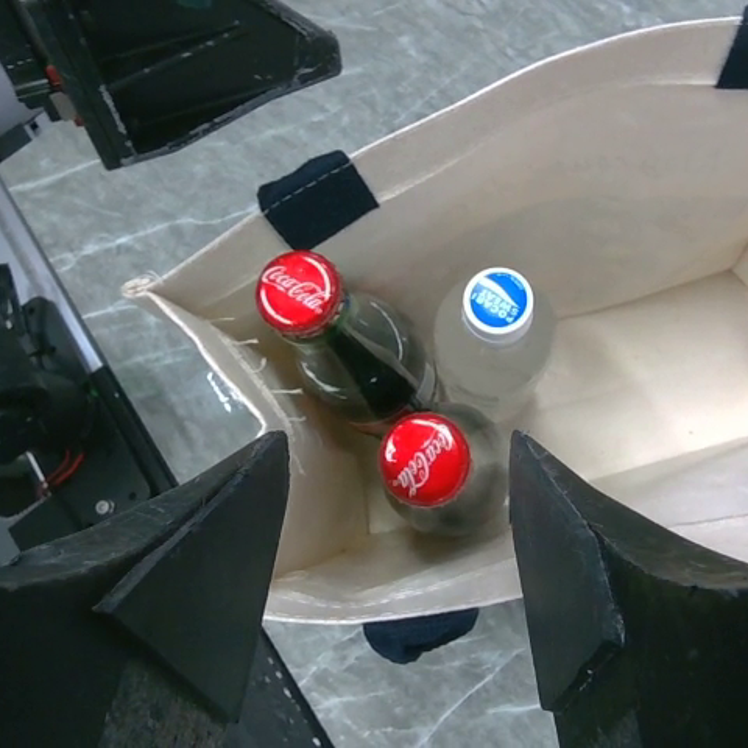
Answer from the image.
Moving the canvas bag at (705, 225) over to the navy strap at (323, 195) requires a horizontal shift in the frame to the left.
Pushing the navy strap at (323, 195) to the canvas bag at (705, 225) moves it, in depth from the camera, farther
Horizontally in the image, the navy strap at (323, 195) is, relative to the blue-capped bottle at (493, 331), to the left.
Carrying the red-capped cola bottle at (365, 365) to the canvas bag at (705, 225) means a horizontal move to the right in the frame.
Vertical direction of the canvas bag at (705, 225) from the red-capped cola bottle at (365, 365) in the frame: up
The way the red-capped cola bottle at (365, 365) must go, vertically in the frame, to land at the navy strap at (323, 195) is up.
